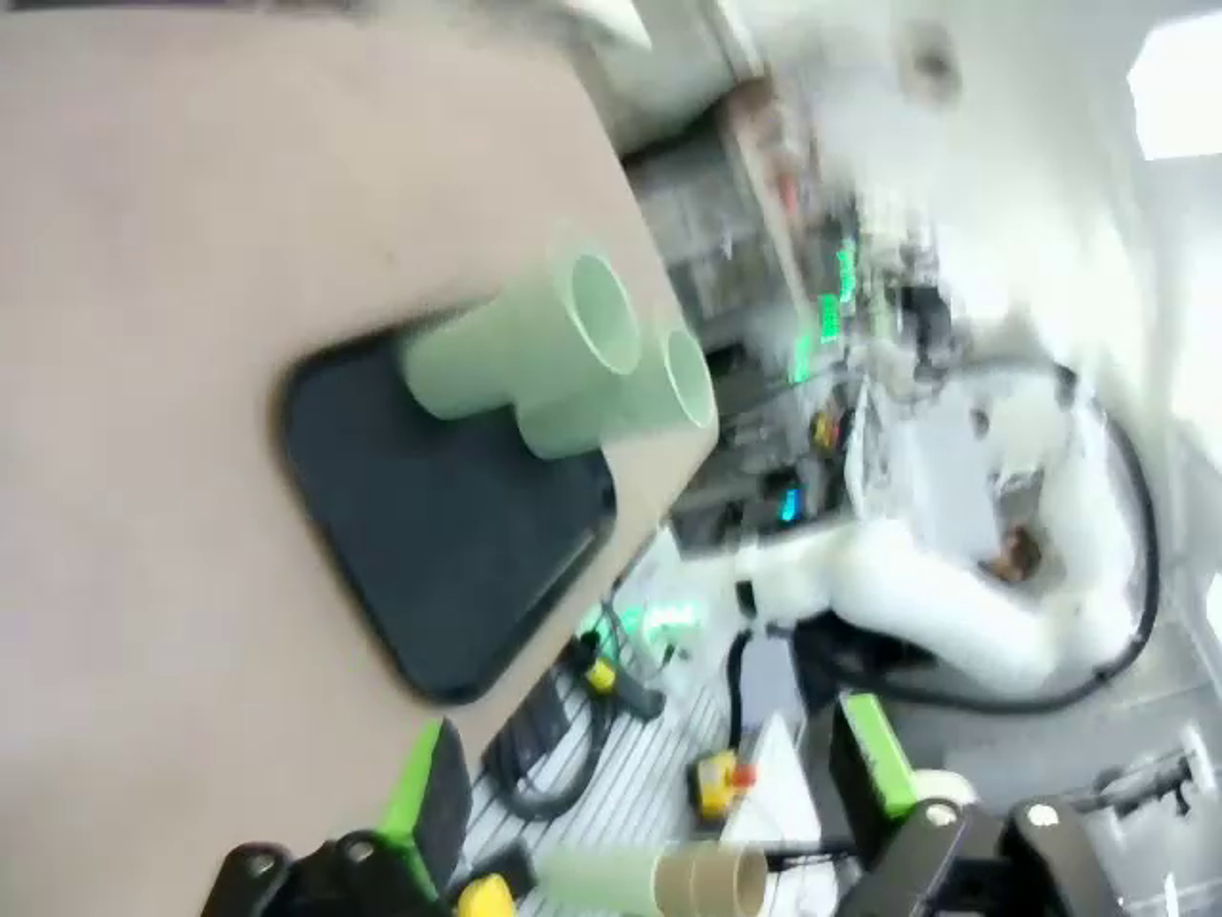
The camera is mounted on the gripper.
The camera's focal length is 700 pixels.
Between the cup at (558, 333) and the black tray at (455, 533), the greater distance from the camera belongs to the black tray.
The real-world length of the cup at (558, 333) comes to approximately 177 millimetres.
